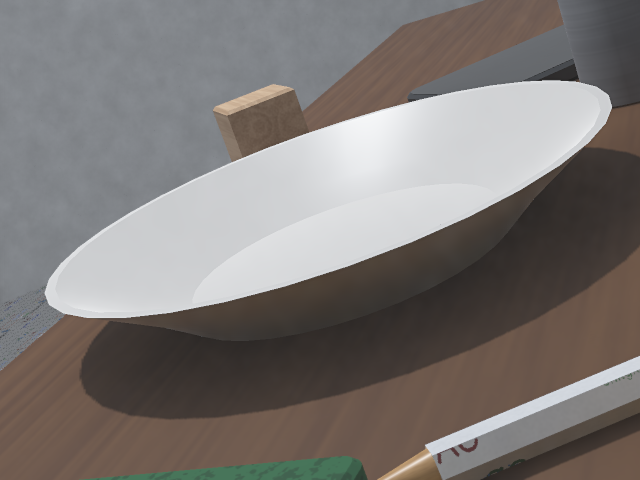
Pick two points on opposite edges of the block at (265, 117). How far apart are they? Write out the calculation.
Real span ≈ 3.7 cm
Edges: (222, 134), (299, 105)
Span in the image = sqrt((299 - 222)^2 + (134 - 105)^2) = 82 px
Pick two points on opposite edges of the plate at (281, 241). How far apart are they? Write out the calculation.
Real span ≈ 13.4 cm
Edges: (68, 313), (590, 139)
Span in the image = sqrt((590 - 68)^2 + (313 - 139)^2) = 550 px
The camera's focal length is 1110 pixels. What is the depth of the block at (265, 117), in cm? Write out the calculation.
Depth = focal length * real span / span in the image = 1110 * 3.7 / 82 = 50.1 cm
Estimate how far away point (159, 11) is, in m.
3.834
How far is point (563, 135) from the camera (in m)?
0.306
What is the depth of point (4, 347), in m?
3.224
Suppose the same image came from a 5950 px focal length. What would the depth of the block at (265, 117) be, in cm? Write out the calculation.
Depth = focal length * real span / span in the image = 5950 * 3.7 / 82 = 268.5 cm
